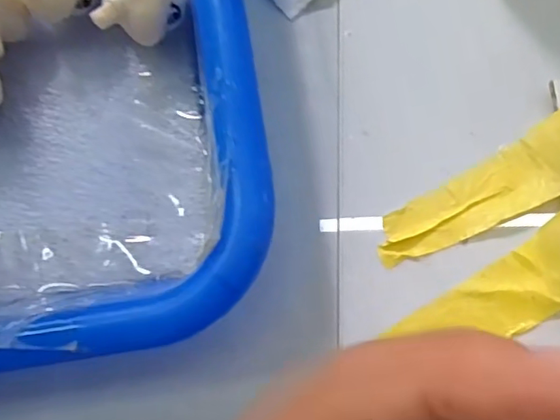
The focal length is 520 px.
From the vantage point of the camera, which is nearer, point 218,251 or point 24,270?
point 218,251

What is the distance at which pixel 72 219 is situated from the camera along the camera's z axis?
14.9cm

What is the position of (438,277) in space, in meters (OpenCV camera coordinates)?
(0.043, 0.018, 0.134)

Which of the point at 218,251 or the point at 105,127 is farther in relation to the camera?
the point at 105,127

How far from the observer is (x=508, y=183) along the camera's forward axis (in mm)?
135

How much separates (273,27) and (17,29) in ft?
0.22

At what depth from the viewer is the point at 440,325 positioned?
0.13m

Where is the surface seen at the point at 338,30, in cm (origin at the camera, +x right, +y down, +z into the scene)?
(1.8, -5.2, 15.8)

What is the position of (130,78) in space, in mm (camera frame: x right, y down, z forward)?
(-39, -35, 157)

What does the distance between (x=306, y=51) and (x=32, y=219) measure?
0.09 metres

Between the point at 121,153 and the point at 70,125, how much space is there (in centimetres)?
1.7

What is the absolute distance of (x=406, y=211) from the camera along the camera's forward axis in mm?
140

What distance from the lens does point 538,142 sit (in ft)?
0.44

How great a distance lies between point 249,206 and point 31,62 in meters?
0.09

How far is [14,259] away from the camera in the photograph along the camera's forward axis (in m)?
0.15

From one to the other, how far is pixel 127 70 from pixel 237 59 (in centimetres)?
4.2

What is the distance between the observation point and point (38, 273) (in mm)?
147

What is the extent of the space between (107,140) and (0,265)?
0.139 ft

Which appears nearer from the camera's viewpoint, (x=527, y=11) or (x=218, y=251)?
(x=218, y=251)

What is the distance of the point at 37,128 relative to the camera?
15.8 centimetres

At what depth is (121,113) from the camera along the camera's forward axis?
0.505ft
